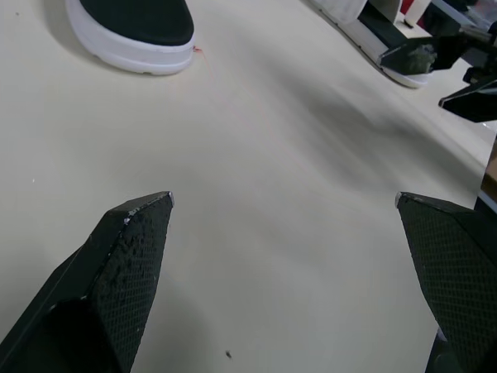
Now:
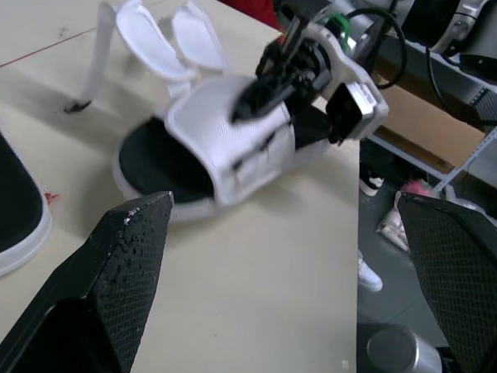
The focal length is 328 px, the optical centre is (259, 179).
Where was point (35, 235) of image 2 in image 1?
[181, 50]
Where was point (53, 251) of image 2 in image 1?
[185, 76]
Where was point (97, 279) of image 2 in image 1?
on the gripper
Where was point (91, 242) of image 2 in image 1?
on the gripper
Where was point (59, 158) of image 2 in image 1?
[210, 26]
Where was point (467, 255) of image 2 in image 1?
on the gripper
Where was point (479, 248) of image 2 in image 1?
on the gripper
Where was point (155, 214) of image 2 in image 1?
on the gripper
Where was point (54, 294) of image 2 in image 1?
on the gripper
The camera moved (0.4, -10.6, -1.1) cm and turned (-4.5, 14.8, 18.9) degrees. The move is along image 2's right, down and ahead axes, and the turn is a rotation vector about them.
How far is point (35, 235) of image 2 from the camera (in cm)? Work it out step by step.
In image 1: (181, 50)
Lens distortion: small
Without the rotation = (181, 50) rotated by (4.5, -14.8, -18.9) degrees = (30, 55)
Parallax in y = 55 - 235 = -180 px
Pixels from centre = 55 - 179 = -124 px
Depth = (focal length * move down - pixels from centre * move ahead) / parallax = (328 * (-10.6) - (-124) * (-1.1)) / (-180) = (-3476.8 - 136.4) / (-180) = -3613.2 / (-180) = 20.1 cm
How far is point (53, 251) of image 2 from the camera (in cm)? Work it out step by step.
In image 1: (185, 76)
Lens distortion: small
Without the rotation = (185, 76) rotated by (4.5, -14.8, -18.9) degrees = (46, 83)
Parallax in y = 83 - 251 = -168 px
Pixels from centre = 83 - 179 = -96 px
Depth = (focal length * move down - pixels from centre * move ahead) / parallax = (328 * (-10.6) - (-96) * (-1.1)) / (-168) = (-3476.8 - 105.6) / (-168) = -3582.4 / (-168) = 21.3 cm
